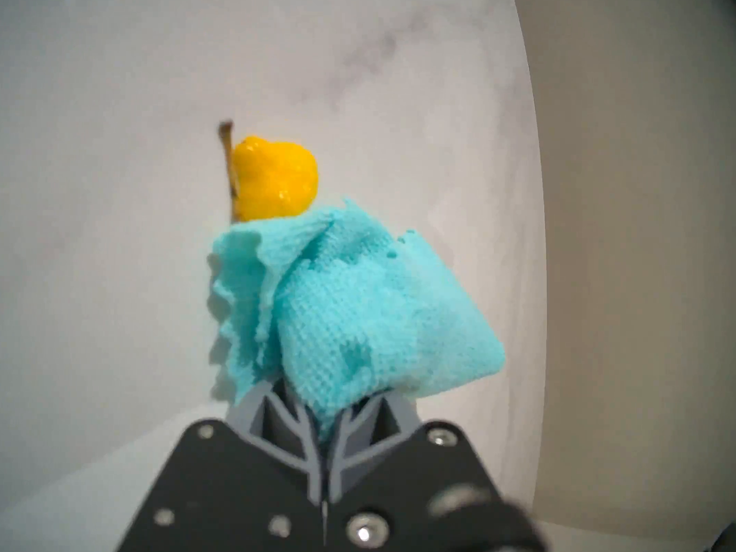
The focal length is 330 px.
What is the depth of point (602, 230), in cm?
63.6
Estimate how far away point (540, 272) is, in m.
0.54
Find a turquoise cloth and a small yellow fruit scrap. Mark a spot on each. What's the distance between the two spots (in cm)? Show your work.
Turquoise cloth: pixel (350, 310), depth ~ 9.2 cm
Small yellow fruit scrap: pixel (274, 177), depth ~ 9.6 cm
Difference across the image ~ 4.4 cm
Depth difference = 9.6 - 9.2 = 0.4 cm
Straight-line distance = sqrt(difference across the image**2 + depth difference**2) = sqrt(4.4**2 + 0.4**2) = 4.4 cm
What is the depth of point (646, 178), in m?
0.56
